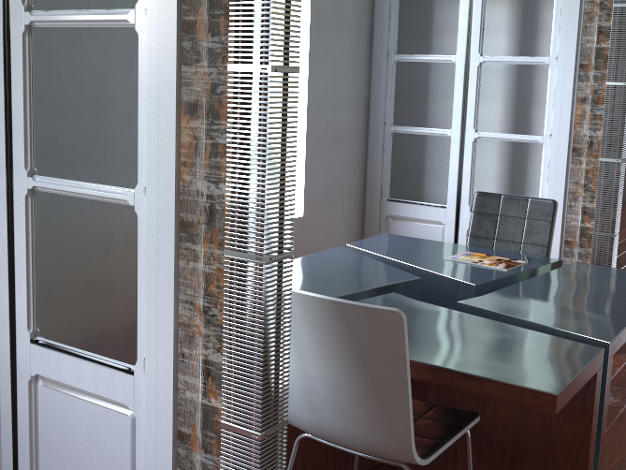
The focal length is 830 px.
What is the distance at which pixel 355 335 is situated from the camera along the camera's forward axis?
212 centimetres

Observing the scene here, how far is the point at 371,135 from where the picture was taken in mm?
5138

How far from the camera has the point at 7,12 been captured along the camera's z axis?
2166 mm

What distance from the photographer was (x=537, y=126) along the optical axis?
493cm

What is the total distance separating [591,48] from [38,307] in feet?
10.7

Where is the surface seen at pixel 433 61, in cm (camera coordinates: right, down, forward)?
(71, -103, 487)

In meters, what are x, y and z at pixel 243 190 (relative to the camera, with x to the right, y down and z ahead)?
(-0.15, -0.09, 1.75)

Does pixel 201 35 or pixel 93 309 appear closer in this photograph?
pixel 201 35

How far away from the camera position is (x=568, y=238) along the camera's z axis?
15.0 feet

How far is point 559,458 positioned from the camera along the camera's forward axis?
8.90 feet

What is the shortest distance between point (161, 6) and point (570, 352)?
1605 mm

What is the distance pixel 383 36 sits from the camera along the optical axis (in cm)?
500

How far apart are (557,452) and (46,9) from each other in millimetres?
2048

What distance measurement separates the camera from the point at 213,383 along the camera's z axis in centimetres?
191

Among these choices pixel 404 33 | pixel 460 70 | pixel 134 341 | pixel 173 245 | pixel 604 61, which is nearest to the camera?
pixel 173 245

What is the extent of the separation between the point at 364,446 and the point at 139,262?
0.79 m

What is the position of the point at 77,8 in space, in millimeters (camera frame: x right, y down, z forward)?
(-588, -564, 2042)

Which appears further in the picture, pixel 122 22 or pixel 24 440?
pixel 24 440

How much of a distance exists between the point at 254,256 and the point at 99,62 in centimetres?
67

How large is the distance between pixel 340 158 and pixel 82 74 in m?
2.97

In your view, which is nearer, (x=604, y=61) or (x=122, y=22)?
(x=122, y=22)

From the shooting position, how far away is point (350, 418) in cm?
223

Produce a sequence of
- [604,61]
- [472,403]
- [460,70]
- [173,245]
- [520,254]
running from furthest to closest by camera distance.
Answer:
[460,70] > [604,61] > [520,254] > [472,403] > [173,245]
